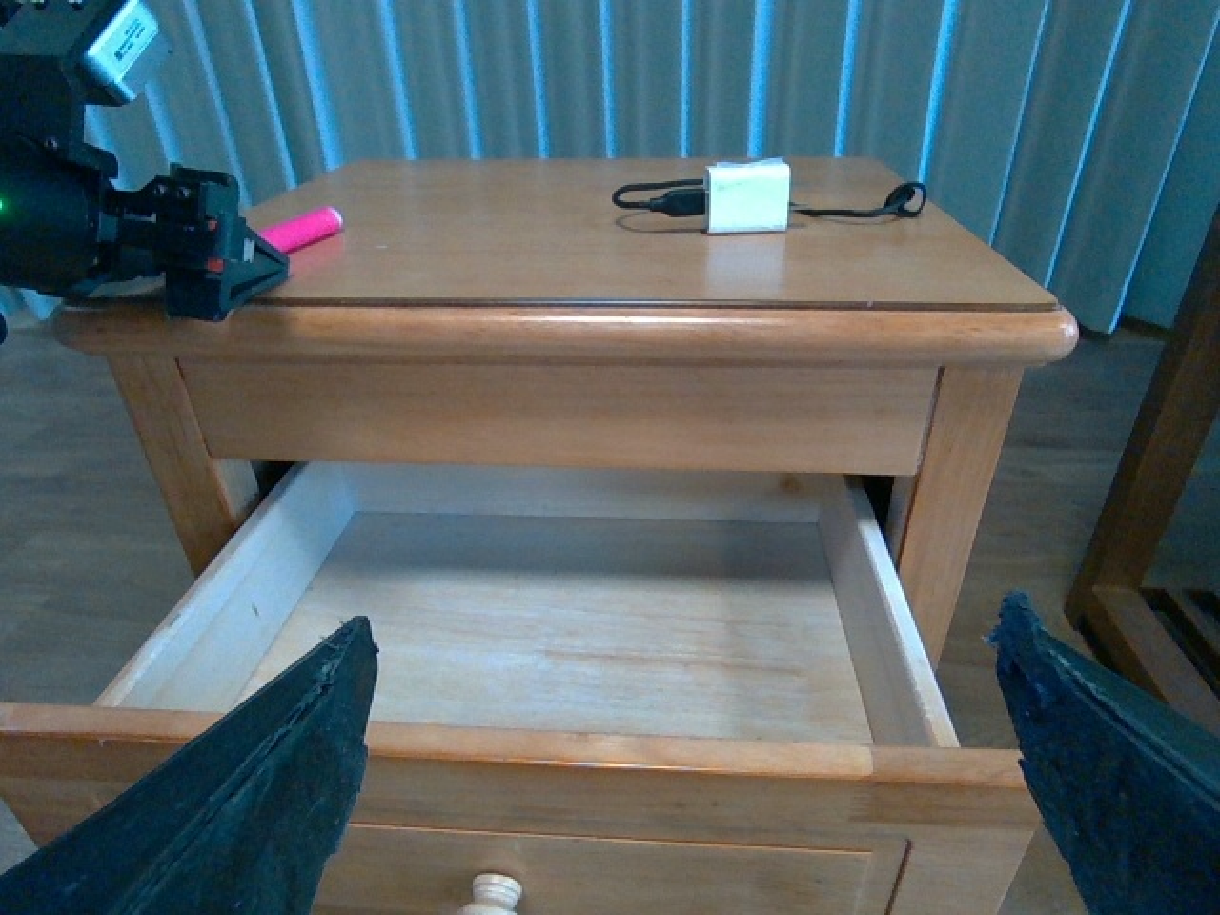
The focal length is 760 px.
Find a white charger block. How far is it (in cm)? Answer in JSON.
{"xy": [748, 191], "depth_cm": 44.4}
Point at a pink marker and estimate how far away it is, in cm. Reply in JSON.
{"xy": [311, 227], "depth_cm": 45.4}
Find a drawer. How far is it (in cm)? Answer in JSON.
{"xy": [662, 677], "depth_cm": 42.3}
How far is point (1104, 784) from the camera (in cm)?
7.9
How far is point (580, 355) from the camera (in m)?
0.354
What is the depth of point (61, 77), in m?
0.268
